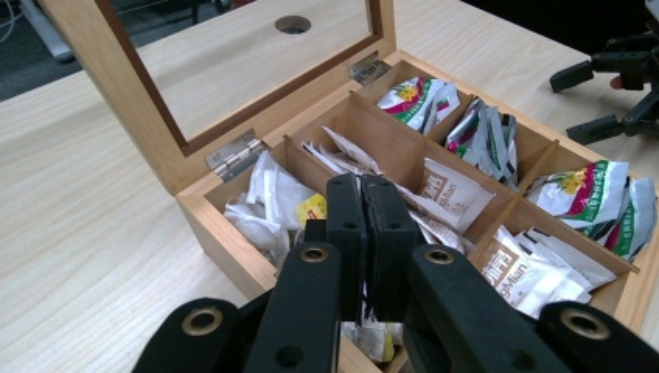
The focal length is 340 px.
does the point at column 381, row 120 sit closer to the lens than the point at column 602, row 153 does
yes
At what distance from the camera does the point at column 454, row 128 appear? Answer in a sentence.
Seen from the camera, the point at column 454, row 128 lies at a depth of 10.7 inches.
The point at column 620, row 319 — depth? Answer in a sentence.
The photo places the point at column 620, row 319 at a depth of 6.8 inches.
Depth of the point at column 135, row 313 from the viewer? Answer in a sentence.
The point at column 135, row 313 sits 9.1 inches from the camera.
